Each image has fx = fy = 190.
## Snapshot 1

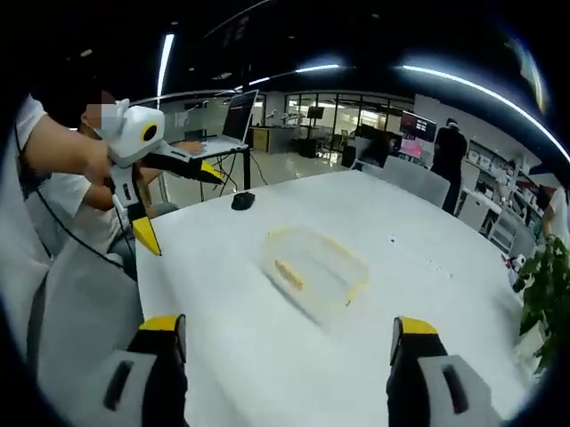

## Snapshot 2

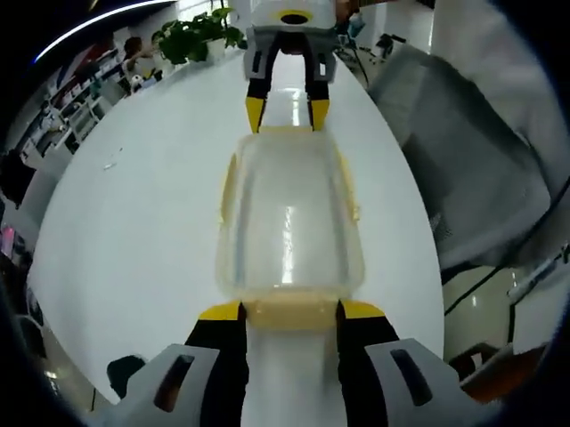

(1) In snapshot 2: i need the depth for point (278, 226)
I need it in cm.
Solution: 18.9 centimeters
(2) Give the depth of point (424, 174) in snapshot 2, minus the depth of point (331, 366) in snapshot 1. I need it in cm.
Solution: 3.8 centimeters
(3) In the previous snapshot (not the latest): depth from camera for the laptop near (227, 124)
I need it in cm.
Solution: 82.5 centimeters
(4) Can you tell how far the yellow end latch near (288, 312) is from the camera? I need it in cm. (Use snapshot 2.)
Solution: 11.2 centimeters
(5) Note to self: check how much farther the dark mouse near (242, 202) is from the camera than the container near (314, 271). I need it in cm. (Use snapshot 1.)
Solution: 18.9 centimeters
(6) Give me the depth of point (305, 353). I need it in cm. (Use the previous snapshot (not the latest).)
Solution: 22.0 centimeters
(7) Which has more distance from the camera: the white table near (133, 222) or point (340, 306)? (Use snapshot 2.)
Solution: The white table near (133, 222)
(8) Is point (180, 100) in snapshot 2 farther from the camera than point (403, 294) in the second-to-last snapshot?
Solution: Yes
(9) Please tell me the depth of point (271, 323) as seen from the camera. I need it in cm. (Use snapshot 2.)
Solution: 11.1 centimeters
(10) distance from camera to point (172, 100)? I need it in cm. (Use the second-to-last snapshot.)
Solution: 386.5 centimeters
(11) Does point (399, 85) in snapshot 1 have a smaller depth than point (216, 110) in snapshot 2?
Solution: No
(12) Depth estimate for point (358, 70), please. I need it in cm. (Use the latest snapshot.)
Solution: 242.9 centimeters
